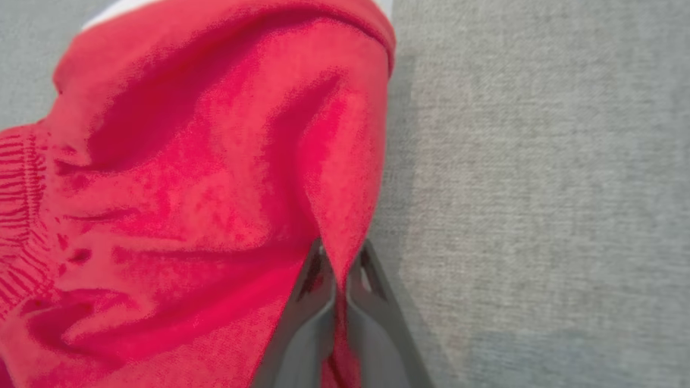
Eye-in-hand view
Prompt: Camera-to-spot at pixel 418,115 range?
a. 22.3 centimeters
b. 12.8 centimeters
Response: b

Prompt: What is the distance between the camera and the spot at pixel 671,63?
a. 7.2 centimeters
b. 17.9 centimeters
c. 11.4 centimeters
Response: c

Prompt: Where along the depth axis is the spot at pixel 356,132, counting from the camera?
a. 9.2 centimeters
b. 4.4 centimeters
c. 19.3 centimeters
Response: a

